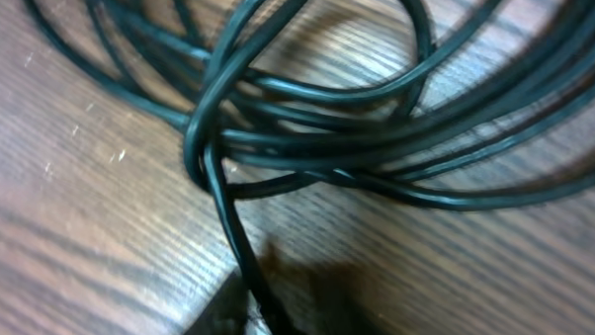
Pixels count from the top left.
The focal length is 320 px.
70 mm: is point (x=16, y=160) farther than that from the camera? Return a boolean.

True

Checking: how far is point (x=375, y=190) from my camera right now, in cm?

9.1 cm

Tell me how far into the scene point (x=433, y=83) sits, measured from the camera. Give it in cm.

8.9 cm

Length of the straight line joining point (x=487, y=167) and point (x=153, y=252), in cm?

10.8 cm

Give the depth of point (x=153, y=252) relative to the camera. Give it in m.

0.111 m

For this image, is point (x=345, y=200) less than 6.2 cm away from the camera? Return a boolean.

False

